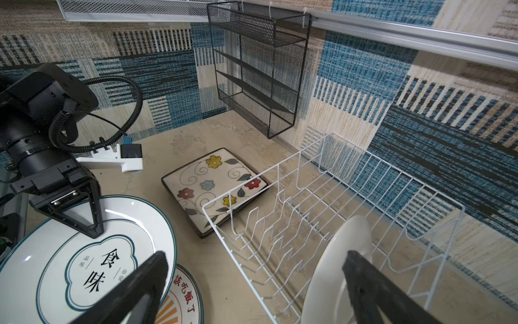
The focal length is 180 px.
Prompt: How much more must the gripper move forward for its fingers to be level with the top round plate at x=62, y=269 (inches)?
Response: 3.9

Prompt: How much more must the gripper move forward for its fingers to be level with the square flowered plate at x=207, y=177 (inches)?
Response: 15.1

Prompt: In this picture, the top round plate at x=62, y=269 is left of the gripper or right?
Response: left

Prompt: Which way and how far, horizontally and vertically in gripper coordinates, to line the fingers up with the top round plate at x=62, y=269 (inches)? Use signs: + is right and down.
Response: (-10.7, 6.0)

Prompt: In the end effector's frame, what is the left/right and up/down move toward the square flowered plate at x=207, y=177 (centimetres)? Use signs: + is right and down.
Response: (-14.2, 18.5)

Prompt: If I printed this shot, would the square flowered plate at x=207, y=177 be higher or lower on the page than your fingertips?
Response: higher

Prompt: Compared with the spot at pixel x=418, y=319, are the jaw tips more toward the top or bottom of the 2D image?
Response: top

